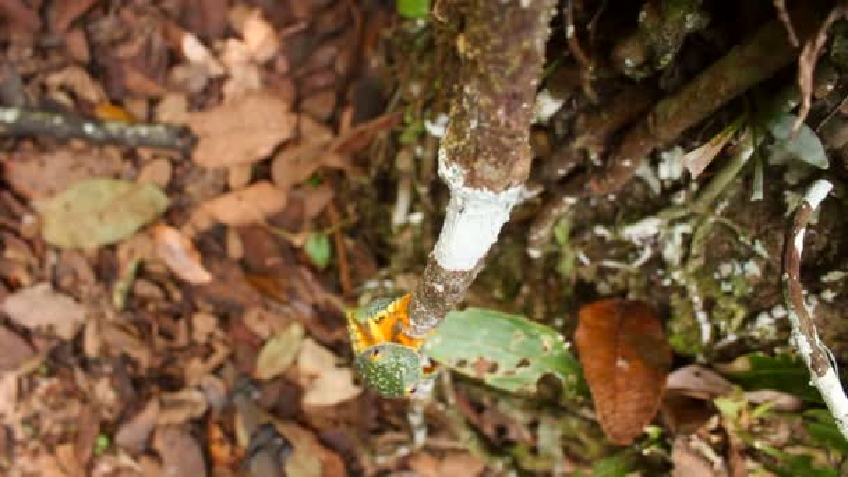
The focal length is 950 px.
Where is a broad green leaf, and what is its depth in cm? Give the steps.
Location: (504, 350)
Edge pixels: (433, 335), (579, 368)
Span in the image = √((579 - 433)² + (368 - 335)²) = 150 px
True span ≈ 10.6 cm
Depth = focal length × true span / span in the image = 950 × 10.6 / 150 = 67.1 cm
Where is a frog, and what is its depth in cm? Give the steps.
Location: (388, 349)
Edge pixels: (368, 304), (409, 396)
Span in the image = √((409 - 368)² + (396 - 304)²) = 101 px
True span ≈ 5.9 cm
Depth = focal length × true span / span in the image = 950 × 5.9 / 101 = 55.5 cm
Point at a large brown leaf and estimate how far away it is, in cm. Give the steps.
Location: (624, 364)
Edge pixels: (615, 300), (632, 441)
Span in the image = √((632 - 615)² + (441 - 300)²) = 142 px
True span ≈ 9.6 cm
Depth = focal length × true span / span in the image = 950 × 9.6 / 142 = 64.2 cm
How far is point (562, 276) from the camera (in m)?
0.686
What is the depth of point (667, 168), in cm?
59.8
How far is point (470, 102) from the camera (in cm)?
41.7
